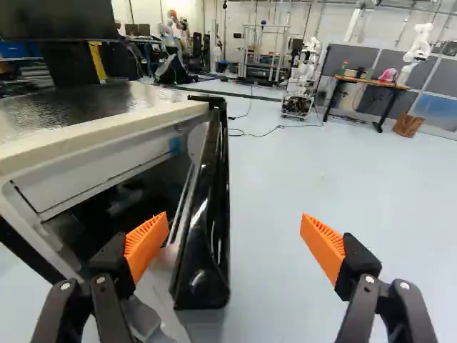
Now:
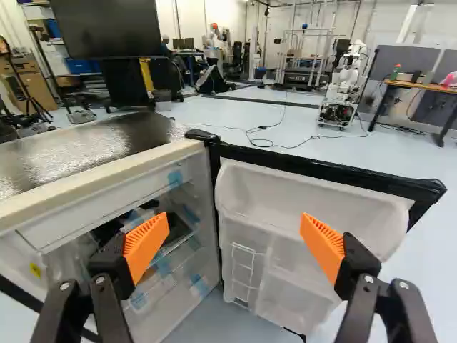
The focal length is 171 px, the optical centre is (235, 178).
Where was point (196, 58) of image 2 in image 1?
[153, 46]
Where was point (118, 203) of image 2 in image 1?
[124, 164]
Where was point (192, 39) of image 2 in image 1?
[147, 26]
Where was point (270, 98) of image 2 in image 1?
[234, 91]
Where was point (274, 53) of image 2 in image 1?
[235, 48]
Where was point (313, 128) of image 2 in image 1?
[277, 119]
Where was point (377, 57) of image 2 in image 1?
[328, 54]
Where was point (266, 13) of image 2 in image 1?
[224, 7]
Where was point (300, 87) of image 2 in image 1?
[261, 82]
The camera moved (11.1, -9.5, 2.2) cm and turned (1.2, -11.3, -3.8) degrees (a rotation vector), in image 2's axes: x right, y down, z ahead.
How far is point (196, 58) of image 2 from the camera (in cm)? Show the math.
In image 1: (153, 46)
Lens distortion: small
Corrected for the turn = (153, 46) rotated by (-1.2, 11.3, 3.8) degrees = (200, 56)
Parallax in x = 200 - 196 = 4 px, too small to triangulate
Depth by eye ≈ 570.6 cm
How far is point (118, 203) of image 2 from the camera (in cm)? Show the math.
In image 1: (124, 164)
Lens distortion: small
Corrected for the turn = (124, 164) rotated by (-1.2, 11.3, 3.8) degrees = (168, 163)
Parallax in x = 168 - 118 = 50 px
Pixels from centre = 168 - 235 = -67 px
Depth = (focal length · move right - pixels from centre · move ahead) / parallax = (171 · 11.1 - (-67) · 2.2) / 50 = (1898.1 - (-147.4)) / 50 = 2045.5 / 50 = 40.9 cm
